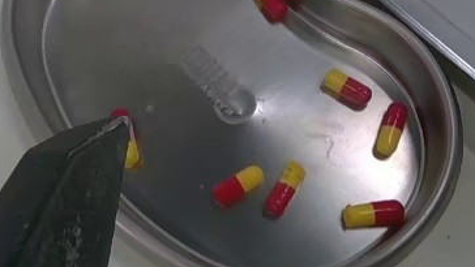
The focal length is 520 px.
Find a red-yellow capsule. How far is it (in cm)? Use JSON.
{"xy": [231, 189], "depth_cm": 17.3}
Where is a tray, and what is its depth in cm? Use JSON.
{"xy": [133, 13], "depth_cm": 20.4}
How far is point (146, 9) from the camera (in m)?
0.205
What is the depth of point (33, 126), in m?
0.180
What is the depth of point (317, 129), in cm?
18.3
